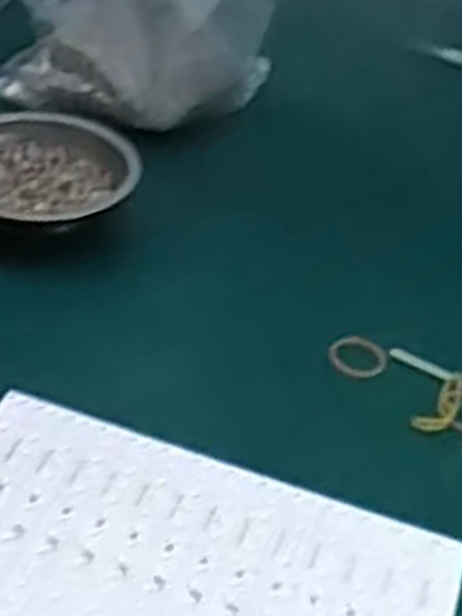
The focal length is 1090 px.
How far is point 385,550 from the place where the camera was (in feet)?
1.681

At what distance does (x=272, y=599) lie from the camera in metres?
0.485

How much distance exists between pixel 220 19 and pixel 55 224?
0.192 metres

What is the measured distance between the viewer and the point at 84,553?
1.607 ft

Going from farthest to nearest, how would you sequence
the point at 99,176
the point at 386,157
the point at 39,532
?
the point at 386,157 > the point at 99,176 > the point at 39,532

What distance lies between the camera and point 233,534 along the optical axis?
0.510 m

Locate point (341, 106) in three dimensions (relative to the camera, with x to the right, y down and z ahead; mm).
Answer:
(82, -149, 800)

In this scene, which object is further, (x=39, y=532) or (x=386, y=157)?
(x=386, y=157)

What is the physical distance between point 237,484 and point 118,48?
0.371 m

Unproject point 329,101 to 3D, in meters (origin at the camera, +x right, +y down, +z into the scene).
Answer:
(0.072, -0.152, 0.798)

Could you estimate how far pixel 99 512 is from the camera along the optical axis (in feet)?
1.669

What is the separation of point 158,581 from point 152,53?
0.387 metres

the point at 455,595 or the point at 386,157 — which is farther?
the point at 386,157

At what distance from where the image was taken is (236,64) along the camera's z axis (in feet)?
2.674

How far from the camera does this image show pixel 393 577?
0.501 m

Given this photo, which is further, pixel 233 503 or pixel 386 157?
pixel 386 157

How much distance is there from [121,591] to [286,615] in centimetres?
7.2

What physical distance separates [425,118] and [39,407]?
1.428ft

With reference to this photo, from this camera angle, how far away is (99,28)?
784mm

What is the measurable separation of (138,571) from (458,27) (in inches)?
32.20

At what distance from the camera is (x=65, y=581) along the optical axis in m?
0.478

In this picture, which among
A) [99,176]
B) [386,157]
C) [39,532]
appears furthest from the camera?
[386,157]

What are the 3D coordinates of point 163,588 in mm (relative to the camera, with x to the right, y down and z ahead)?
(-30, 123, 482)
